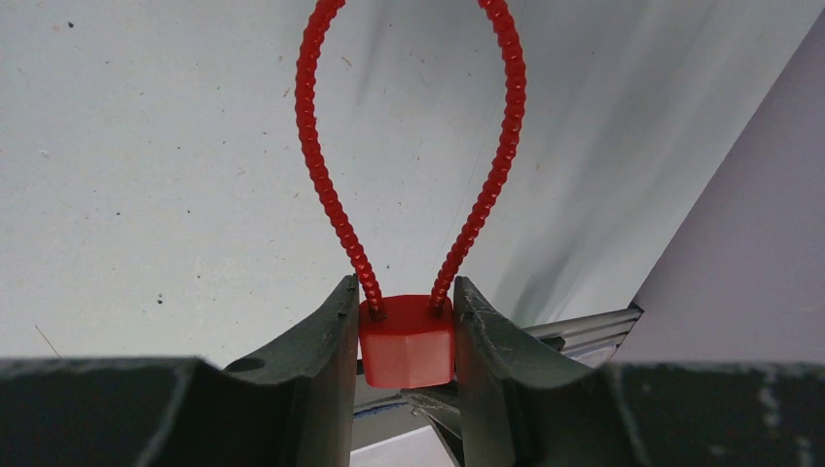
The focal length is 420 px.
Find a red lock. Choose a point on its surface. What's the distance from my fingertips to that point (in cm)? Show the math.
Where the fingertips would meet: at (411, 287), depth: about 14.9 cm
Red lock: at (408, 341), depth: about 13.8 cm
Forward = object depth - fingertip depth = 13.8 - 14.9 = -1.1 cm
Right of the fingertips: about -0.1 cm
Down from the fingertips: about 1.6 cm
Total distance = sqrt(forward^2 + right^2 + down^2) = sqrt((-1.1)^2 + (-0.1)^2 + 1.6^2) = 1.9 cm
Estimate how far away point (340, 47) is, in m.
0.22
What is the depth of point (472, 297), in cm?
11.9
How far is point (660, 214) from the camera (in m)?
0.54
